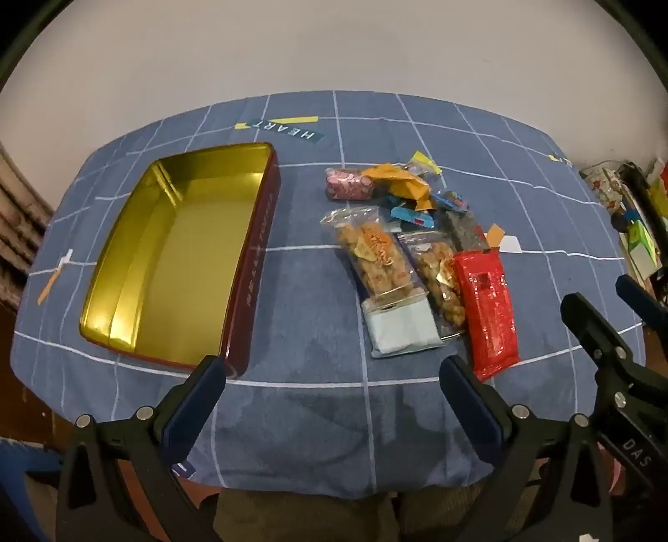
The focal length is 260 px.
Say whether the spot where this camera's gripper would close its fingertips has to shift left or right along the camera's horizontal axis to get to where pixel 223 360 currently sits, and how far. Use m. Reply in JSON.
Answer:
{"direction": "left", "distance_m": 0.071}

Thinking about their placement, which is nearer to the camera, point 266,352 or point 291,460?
point 291,460

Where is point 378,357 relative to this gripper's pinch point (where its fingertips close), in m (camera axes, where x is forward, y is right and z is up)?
(0.064, 0.036, -0.024)

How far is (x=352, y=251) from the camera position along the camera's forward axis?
7.91 inches

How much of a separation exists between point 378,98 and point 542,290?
41.6 centimetres

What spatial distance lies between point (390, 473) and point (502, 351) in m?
0.135

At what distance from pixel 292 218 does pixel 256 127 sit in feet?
0.706

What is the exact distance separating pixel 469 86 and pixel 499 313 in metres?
0.479

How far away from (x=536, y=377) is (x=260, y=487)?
10.55 inches

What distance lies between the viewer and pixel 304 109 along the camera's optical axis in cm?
36.3

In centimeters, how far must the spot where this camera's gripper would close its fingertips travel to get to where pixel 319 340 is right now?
7.5

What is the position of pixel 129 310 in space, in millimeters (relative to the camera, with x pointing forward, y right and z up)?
(210, -216, -29)

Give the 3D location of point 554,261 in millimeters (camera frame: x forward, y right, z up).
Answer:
(237, 281, 28)

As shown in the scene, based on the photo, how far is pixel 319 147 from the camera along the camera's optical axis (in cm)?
31.1

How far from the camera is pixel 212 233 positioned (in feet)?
0.821

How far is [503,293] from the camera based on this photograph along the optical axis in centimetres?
19.3

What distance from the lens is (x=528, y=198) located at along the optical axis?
0.925ft

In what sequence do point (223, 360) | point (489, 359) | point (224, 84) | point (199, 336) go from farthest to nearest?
point (224, 84) → point (199, 336) → point (489, 359) → point (223, 360)

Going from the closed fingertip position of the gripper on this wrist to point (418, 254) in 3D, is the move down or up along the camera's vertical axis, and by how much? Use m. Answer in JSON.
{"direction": "up", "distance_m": 0.060}

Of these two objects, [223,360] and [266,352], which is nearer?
[223,360]

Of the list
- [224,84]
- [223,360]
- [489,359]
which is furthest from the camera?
[224,84]

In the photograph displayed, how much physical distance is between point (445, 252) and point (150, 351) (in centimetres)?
28.7

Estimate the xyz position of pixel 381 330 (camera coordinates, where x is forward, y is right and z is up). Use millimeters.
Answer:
(192, 37, -36)

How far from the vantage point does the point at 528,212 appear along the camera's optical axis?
27.0 cm

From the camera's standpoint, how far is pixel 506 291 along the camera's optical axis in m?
0.194

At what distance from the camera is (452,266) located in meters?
0.204

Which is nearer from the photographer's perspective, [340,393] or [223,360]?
[223,360]
